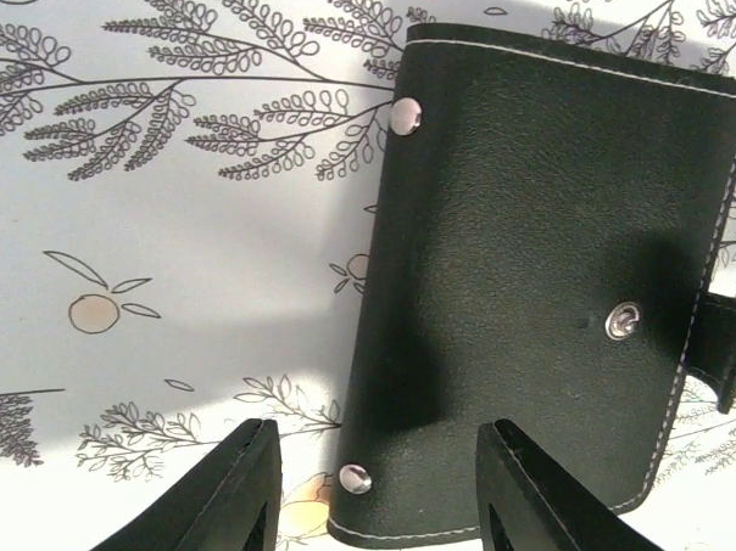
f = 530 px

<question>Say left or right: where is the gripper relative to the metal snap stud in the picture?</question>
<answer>left</answer>
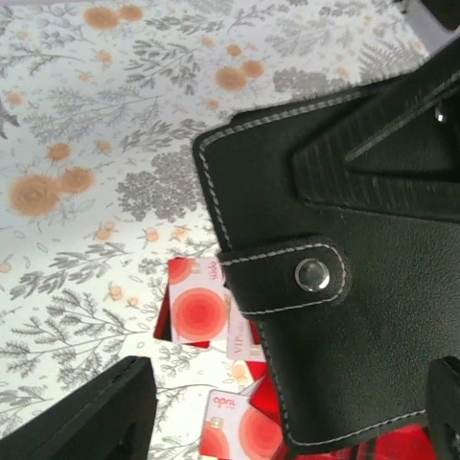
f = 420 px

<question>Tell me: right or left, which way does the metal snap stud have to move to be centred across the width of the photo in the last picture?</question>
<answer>left</answer>
